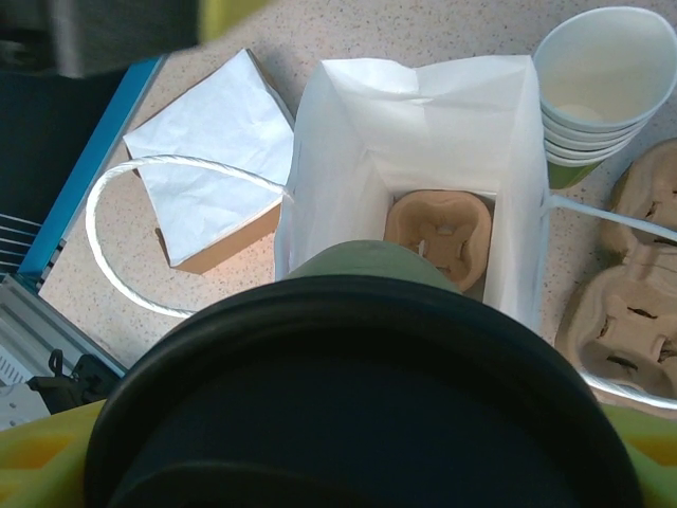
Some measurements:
What's the z-distance of the brown cardboard carrier near <439, 236> from the camera? Use a full sentence. Answer: The camera is separated from the brown cardboard carrier near <439, 236> by 17.6 inches.
Work out how far the spot at <439, 29> is from the camera's viewpoint. Use a full sentence. Answer: Measured from the camera, the spot at <439, 29> is 19.8 inches away.
How far off is the takeout coffee near <365, 414> from whoever took this picture? Use a full sentence. Answer: The camera is separated from the takeout coffee near <365, 414> by 2.1 inches.
Can you estimate how far the spot at <515, 93> is from the takeout coffee near <365, 414>? Use a full sentence. Answer: A string stretched from the takeout coffee near <365, 414> to the spot at <515, 93> would measure 8.3 inches.
Checking: how far is the spot at <298, 187> from my camera right now? Use a full sentence. Answer: From the lens, the spot at <298, 187> is about 9.0 inches away.
distance from the spot at <154, 297> to the brown cardboard carrier near <439, 236>? Use a full sentence. Answer: The Euclidean distance from the spot at <154, 297> to the brown cardboard carrier near <439, 236> measures 15.1 inches.
what depth is the spot at <94, 422> at
Use a full sentence. Answer: The scene depth at the spot at <94, 422> is 2.9 inches.
